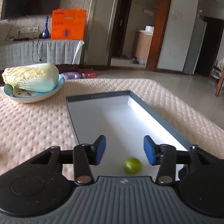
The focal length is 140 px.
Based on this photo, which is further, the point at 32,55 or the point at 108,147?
the point at 32,55

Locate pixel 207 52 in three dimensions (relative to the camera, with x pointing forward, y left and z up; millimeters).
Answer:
(3075, -2777, 1740)

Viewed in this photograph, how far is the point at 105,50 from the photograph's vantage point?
2.041 meters

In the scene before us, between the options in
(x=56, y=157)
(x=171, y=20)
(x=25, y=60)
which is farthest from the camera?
(x=171, y=20)

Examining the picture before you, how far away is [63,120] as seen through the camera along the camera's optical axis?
295mm

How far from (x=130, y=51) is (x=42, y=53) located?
2615mm

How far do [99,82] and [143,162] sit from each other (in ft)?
1.147

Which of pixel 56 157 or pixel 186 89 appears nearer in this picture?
pixel 56 157

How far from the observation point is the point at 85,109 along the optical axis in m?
0.326

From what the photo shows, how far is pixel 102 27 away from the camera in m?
1.805

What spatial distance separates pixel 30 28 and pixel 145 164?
7.155 ft

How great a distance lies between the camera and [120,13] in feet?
9.150

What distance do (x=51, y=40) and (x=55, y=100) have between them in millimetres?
1397

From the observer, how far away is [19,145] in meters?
0.214

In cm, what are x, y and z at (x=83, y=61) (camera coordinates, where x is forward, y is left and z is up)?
(202.1, 44.9, 78.3)

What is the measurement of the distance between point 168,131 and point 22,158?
28.0cm

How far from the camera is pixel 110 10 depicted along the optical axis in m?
1.675

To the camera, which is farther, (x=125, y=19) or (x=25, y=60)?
(x=125, y=19)

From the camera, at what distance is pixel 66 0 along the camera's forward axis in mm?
1396

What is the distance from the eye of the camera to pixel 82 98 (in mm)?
322

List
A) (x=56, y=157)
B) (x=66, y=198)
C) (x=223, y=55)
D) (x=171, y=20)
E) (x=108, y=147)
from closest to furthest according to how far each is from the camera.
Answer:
(x=66, y=198) → (x=56, y=157) → (x=108, y=147) → (x=171, y=20) → (x=223, y=55)

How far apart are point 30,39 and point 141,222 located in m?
2.029

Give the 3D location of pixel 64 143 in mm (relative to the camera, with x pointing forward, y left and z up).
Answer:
(242, 89, -58)
